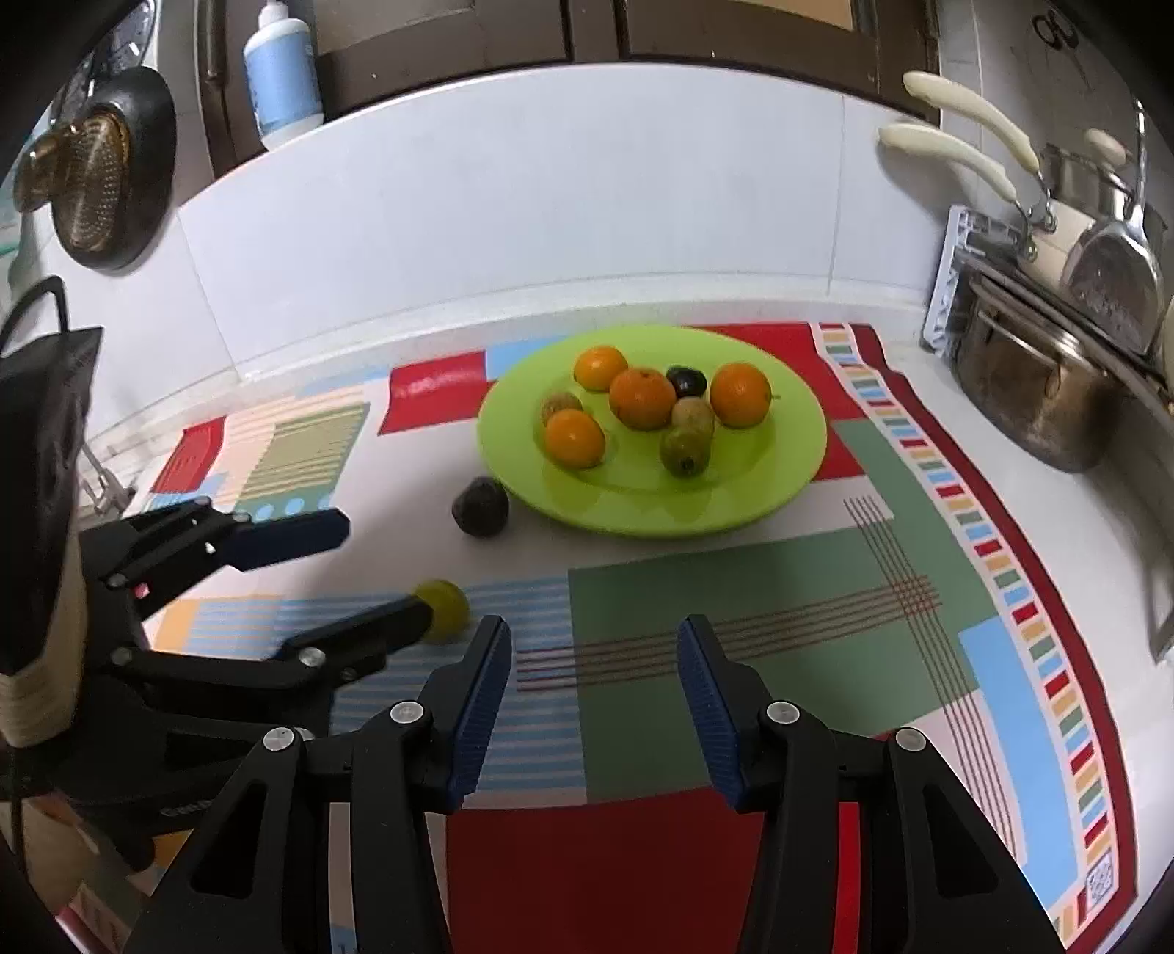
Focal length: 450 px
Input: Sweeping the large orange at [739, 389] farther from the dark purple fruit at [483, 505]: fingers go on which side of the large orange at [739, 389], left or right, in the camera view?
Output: left
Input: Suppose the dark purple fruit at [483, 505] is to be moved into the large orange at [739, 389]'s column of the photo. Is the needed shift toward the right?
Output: yes
